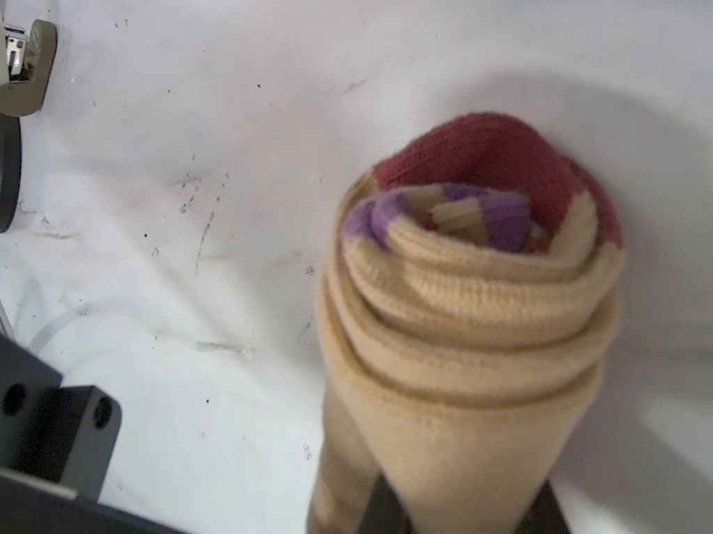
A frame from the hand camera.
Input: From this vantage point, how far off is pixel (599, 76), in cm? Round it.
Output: 9 cm
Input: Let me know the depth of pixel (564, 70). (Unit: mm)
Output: 94 mm
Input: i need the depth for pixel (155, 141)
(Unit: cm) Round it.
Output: 25 cm
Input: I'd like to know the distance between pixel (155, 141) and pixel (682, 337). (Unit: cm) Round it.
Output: 24 cm
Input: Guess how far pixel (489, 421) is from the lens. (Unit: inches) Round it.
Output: 3 in
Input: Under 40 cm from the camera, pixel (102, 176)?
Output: Yes
